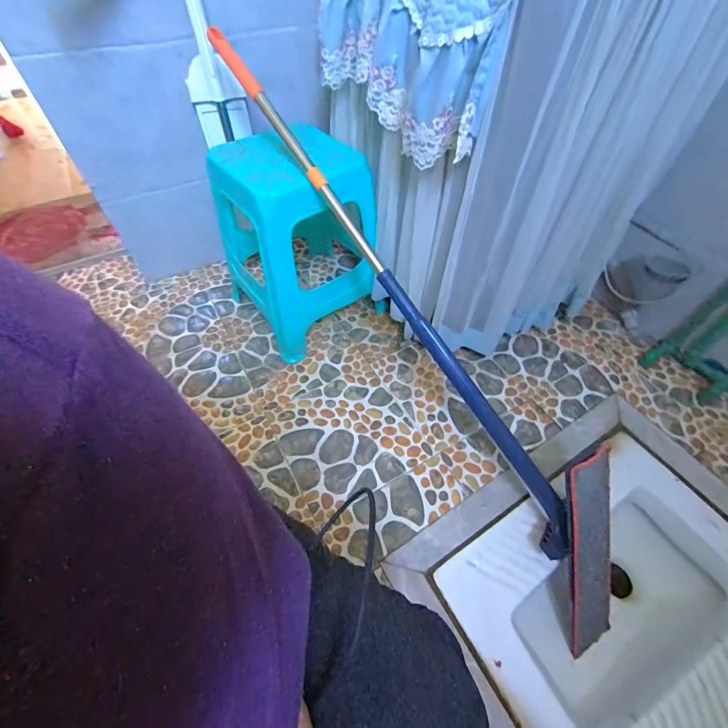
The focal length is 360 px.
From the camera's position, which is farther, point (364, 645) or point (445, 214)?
point (445, 214)

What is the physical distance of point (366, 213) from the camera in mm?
881

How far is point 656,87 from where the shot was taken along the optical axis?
1.999ft

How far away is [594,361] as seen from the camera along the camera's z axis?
1.025 m

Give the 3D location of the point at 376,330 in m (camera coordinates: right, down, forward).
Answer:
(0.039, -0.103, 1.093)

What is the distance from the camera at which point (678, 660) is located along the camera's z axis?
683mm

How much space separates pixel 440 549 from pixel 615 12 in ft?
2.955

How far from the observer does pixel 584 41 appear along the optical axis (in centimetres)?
48.6

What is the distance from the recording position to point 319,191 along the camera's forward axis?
28.98 inches

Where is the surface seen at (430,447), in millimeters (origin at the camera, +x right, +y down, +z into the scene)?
(159, 200, 851)

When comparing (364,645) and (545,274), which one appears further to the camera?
(545,274)

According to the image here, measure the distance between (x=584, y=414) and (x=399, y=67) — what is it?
883 millimetres

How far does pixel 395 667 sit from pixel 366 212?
0.857m

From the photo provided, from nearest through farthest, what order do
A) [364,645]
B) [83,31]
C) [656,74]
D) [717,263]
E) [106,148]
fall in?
1. [364,645]
2. [656,74]
3. [83,31]
4. [717,263]
5. [106,148]

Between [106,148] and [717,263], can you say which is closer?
[717,263]

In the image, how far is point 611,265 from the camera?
1049 mm

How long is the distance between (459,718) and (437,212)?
76.2 cm

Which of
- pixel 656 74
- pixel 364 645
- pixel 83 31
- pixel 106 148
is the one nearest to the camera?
pixel 364 645

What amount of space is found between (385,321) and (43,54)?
992 millimetres

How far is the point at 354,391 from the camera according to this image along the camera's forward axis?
37.19 inches

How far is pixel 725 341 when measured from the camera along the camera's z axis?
981mm

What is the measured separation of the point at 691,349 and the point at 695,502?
1.508 ft

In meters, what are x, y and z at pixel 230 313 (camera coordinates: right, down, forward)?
(-0.423, -0.159, 1.128)
